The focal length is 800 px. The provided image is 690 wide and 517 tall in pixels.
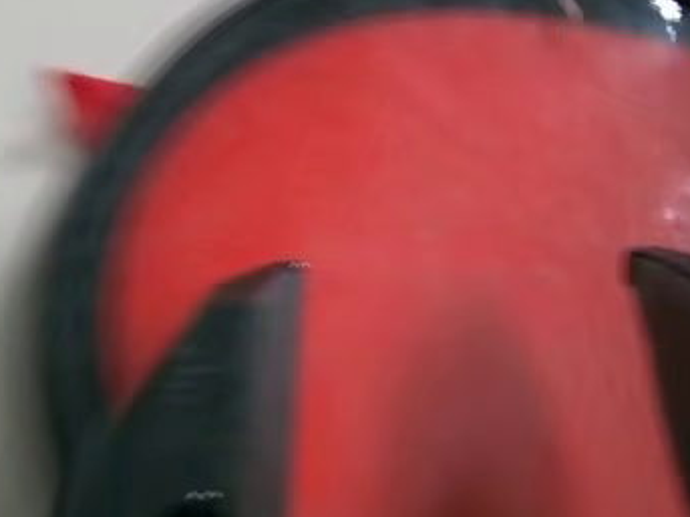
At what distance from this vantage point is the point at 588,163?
0.165m

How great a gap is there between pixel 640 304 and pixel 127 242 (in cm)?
8.3

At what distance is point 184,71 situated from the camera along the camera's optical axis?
16.2 cm

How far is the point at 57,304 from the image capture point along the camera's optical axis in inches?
5.12

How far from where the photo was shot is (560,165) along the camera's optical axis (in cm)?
16.4

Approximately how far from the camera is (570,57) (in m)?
0.176

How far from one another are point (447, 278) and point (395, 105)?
0.042 metres

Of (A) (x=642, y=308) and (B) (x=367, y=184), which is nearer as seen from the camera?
(A) (x=642, y=308)

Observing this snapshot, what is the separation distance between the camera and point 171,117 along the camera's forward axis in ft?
0.506

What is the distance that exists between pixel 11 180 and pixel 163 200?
0.102 ft

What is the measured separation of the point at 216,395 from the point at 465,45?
0.417 ft

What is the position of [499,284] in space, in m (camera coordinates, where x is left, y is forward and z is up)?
(-0.029, 0.148, -0.005)

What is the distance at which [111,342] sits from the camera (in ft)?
0.410

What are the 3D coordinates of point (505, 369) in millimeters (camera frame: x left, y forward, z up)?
(-27, 135, -19)

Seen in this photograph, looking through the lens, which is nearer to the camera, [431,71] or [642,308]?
[642,308]

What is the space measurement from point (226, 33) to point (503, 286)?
3.16 inches

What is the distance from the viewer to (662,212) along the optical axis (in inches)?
6.31

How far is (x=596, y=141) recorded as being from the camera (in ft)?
0.548

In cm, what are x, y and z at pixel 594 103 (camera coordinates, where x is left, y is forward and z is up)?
(-5.5, 17.1, 3.4)
